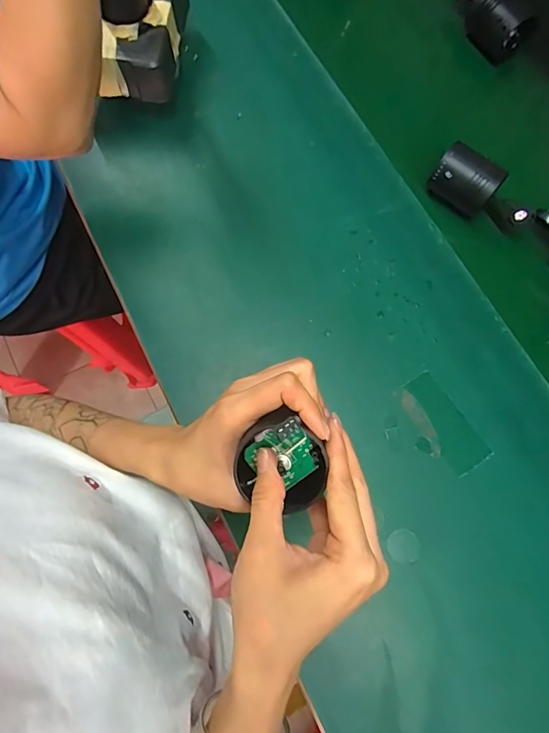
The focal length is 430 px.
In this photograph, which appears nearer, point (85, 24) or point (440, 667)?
point (85, 24)

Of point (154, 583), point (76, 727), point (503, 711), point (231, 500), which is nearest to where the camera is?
point (76, 727)

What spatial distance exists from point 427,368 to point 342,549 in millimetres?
269

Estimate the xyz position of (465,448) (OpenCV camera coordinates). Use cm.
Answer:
(18.6, 7.9, 42.3)

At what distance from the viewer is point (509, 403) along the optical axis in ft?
1.417

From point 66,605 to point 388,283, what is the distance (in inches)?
15.61

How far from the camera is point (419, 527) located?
40.3 centimetres

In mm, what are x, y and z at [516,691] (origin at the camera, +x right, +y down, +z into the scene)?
(205, 274, 367)

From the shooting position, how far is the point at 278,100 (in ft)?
1.724

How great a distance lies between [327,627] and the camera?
0.226m

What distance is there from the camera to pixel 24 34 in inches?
12.90

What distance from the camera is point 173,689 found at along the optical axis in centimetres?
25.5

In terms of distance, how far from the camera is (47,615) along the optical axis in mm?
223

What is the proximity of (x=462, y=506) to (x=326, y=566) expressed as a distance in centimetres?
24.3

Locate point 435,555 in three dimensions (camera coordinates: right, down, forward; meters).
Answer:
(0.147, 0.171, 0.395)

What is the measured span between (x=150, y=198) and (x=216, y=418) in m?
0.354

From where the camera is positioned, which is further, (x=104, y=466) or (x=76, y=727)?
(x=104, y=466)

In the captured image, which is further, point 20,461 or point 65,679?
point 20,461

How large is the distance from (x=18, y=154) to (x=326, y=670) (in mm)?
538

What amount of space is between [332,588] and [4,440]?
0.702 feet

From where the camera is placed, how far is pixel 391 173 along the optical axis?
509 mm

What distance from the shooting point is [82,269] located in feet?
2.206

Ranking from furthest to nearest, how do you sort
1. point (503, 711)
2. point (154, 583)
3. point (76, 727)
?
point (503, 711) > point (154, 583) > point (76, 727)
